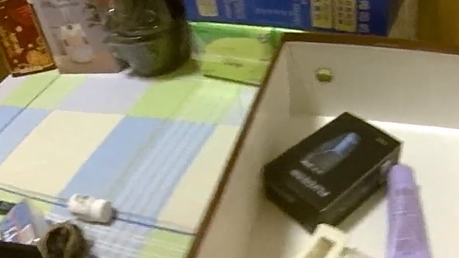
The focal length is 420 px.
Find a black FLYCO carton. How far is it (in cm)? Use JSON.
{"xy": [325, 176], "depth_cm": 39.0}
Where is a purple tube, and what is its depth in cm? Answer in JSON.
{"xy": [406, 234], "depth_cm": 36.5}
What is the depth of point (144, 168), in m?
0.511
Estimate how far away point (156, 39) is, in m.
0.603
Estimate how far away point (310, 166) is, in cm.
40.2
